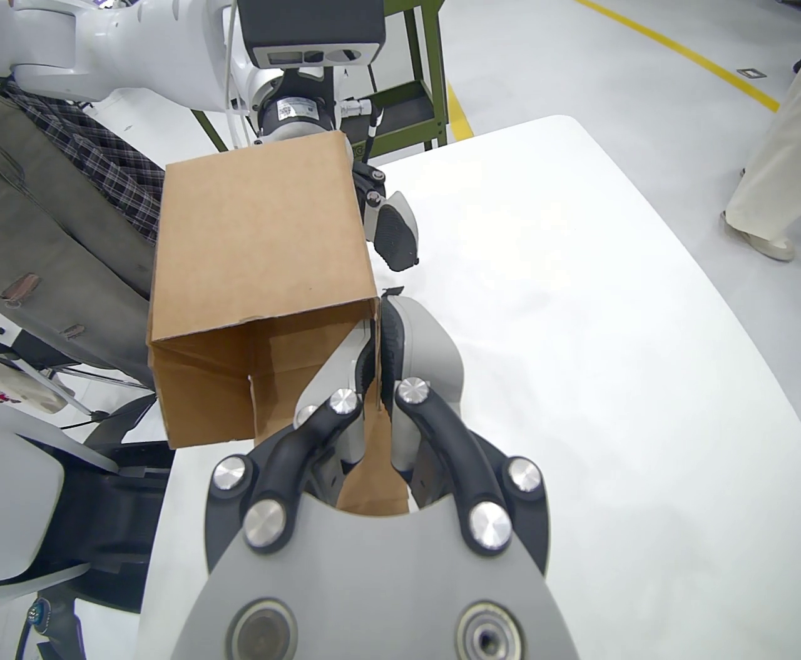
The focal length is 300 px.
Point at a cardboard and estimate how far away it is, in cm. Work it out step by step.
Position in the image: (263, 278)
Endpoints: (150, 314), (371, 270)
Size in the image = sqrt((371 - 150)^2 + (314 - 270)^2) = 225 px
True size ≈ 8.3 cm
Depth = focal length * true size / size in the image = 300 * 8.3 / 225 = 11.1 cm
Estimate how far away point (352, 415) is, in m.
0.08
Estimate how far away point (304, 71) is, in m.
0.20
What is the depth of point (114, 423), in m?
0.70
